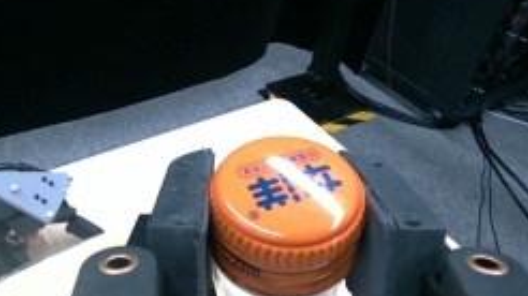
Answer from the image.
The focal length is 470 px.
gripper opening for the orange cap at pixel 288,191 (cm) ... 2.6
